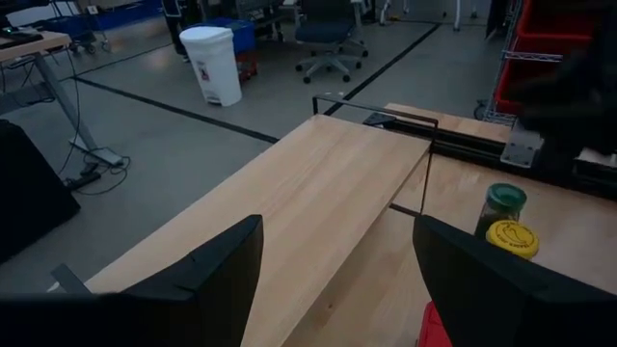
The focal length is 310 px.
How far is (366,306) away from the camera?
1.347ft

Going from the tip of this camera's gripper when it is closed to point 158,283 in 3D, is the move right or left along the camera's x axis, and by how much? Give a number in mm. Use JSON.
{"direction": "left", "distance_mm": 40}

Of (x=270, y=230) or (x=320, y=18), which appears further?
(x=320, y=18)

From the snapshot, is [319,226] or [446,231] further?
[319,226]

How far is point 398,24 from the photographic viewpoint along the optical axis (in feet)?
14.260

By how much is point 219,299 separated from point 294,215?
27.8 centimetres

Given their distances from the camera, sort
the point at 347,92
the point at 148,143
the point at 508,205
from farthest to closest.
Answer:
the point at 347,92, the point at 148,143, the point at 508,205

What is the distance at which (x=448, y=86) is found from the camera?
2.665m

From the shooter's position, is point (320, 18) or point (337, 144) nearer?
point (337, 144)

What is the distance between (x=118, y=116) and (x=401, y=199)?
302.5 cm

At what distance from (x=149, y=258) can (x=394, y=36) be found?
4274mm

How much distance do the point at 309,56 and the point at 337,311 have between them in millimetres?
3568

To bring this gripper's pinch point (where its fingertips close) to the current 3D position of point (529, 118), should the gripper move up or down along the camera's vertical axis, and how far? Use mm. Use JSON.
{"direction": "up", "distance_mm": 77}

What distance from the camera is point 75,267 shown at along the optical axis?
147.9 cm

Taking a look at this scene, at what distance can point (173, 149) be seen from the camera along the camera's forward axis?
2.265 m

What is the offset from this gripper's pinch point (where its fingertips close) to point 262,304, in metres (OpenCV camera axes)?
(-0.051, 0.090, 0.157)

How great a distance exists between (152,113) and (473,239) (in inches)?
123.49

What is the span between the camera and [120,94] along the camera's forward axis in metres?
3.223

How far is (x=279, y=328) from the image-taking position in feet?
0.817

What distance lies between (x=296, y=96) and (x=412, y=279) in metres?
2.513

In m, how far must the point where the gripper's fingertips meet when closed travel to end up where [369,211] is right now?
0.238

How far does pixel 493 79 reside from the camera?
8.799 ft

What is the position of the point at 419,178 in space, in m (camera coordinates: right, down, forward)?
(0.210, 0.004, 0.599)

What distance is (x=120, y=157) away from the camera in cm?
221.0

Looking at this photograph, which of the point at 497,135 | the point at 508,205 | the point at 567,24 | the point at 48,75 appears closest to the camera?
the point at 508,205

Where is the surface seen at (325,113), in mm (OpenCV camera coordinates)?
(118, -507, 2506)

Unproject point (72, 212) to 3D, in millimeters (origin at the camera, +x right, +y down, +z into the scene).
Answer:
(-1364, 207, 1770)
